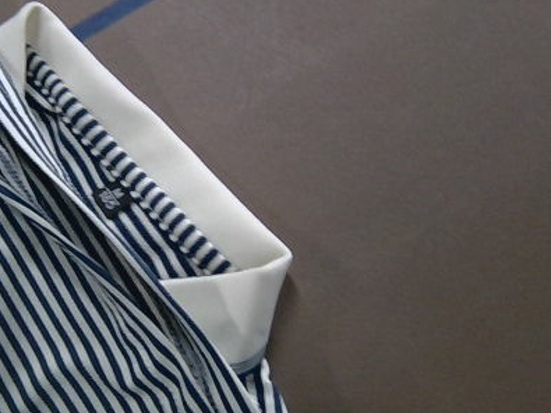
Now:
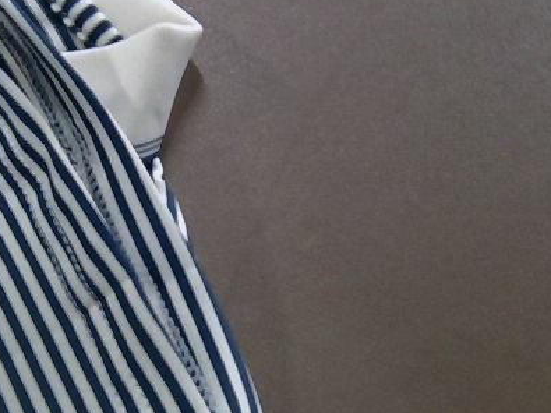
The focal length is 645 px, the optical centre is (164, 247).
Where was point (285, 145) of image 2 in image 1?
[366, 340]
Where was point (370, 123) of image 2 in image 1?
[437, 317]
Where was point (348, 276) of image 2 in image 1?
out of view
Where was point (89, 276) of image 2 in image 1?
out of view
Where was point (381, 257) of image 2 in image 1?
out of view
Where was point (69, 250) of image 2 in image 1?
out of view
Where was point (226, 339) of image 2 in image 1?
out of view
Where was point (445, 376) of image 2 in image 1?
out of view
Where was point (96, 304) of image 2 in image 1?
out of view
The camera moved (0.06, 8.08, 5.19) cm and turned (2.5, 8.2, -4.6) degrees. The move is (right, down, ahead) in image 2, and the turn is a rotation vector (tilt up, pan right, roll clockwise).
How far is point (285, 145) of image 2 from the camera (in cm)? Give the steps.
Same point in image 1: (366, 340)
Lens distortion: small
Without the rotation = (366, 340) rotated by (-2.5, -8.2, 4.6) degrees = (261, 377)
Shift in y = 377 - 145 = 232 px
Pixels from centre = 377 - 247 = 130 px
Depth = (focal length * move down - pixels from centre * move ahead) / shift = (645 * 8.08 - 130 * 5.19) / 232 = (5211.6 - 674.7) / 232 = 4536.9 / 232 = 19.6 cm
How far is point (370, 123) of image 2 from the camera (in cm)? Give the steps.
Same point in image 1: (437, 317)
Lens distortion: small
Without the rotation = (437, 317) rotated by (-2.5, -8.2, 4.6) degrees = (328, 359)
Shift in y = 359 - 123 = 236 px
Pixels from centre = 359 - 247 = 112 px
Depth = (focal length * move down - pixels from centre * move ahead) / shift = (645 * 8.08 - 112 * 5.19) / 236 = (5211.6 - 581.28) / 236 = 4630.32 / 236 = 19.6 cm
